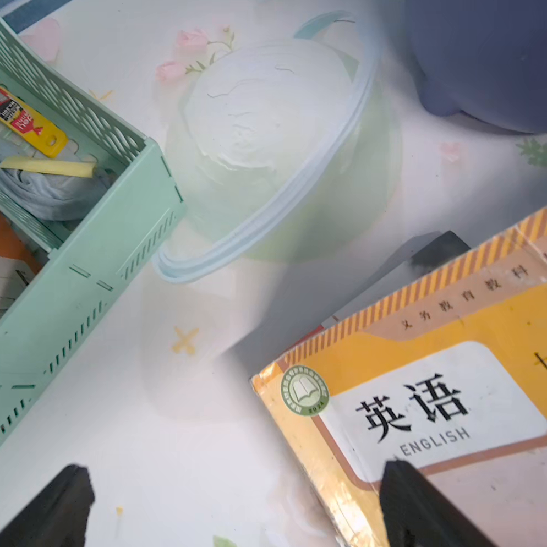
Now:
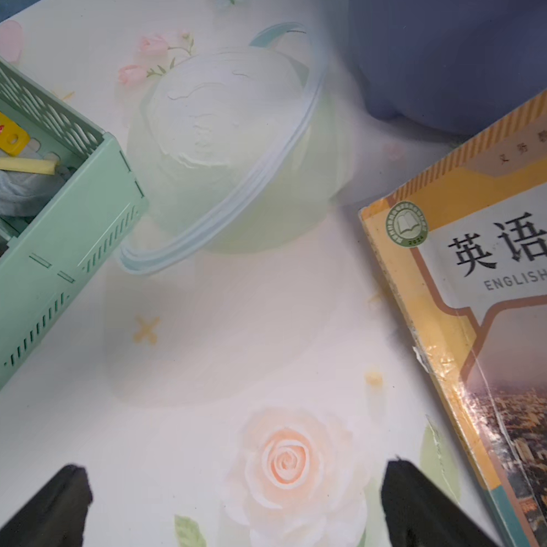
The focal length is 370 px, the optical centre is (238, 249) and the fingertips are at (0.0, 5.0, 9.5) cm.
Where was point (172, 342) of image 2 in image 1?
[210, 353]
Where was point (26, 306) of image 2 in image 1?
[65, 316]
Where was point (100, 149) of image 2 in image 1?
[142, 156]
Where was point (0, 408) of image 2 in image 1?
[40, 413]
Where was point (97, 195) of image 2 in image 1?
[137, 203]
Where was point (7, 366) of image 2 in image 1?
[46, 374]
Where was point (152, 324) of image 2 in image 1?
[190, 335]
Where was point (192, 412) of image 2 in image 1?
[230, 427]
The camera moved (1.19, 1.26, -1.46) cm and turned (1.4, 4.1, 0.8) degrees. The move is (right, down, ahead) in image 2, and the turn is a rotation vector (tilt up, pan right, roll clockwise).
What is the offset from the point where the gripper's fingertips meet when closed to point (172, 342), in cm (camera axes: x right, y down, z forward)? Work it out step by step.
Same point in image 1: (210, 353)
Lens distortion: small
Without the rotation = (210, 353) rotated by (-1.4, -4.1, -0.8) degrees = (184, 364)
Shift in y = 364 - 342 = 22 px
Pixels from centre = 364 - 249 = 115 px
Depth = (focal length × move down - pixels from centre × move ahead) / shift = (370 × 1.26 - 115 × (-1.46)) / 22 = (466.2 - (-167.9)) / 22 = 634.1 / 22 = 28.8 cm
Right of the camera ≈ -5.1 cm
Down from the camera ≈ 6.7 cm
Offset = (right, down, depth) - fingertips = (-5.1, 6.7, 28.8) - (0.0, 5.0, 9.5) = (-5.1, 1.7, 19.3) cm
Is that point where the fingertips would close? no
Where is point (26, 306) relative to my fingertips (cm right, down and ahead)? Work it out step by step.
Same point in image 1: (65, 316)
Lens distortion: small
Without the rotation = (65, 316) rotated by (-1.4, -4.1, -0.8) degrees = (32, 331)
Shift in y = 331 - 306 = 25 px
Pixels from centre = 331 - 249 = 82 px
Depth = (focal length × move down - pixels from centre × move ahead) / shift = (370 × 1.26 - 82 × (-1.46)) / 25 = (466.2 - (-119.72)) / 25 = 585.92 / 25 = 23.4 cm
Right of the camera ≈ -13.4 cm
Down from the camera ≈ 3.4 cm
Offset = (right, down, depth) - fingertips = (-13.4, 3.4, 23.4) - (0.0, 5.0, 9.5) = (-13.4, -1.6, 13.9) cm
Is that point where the fingertips would close? no
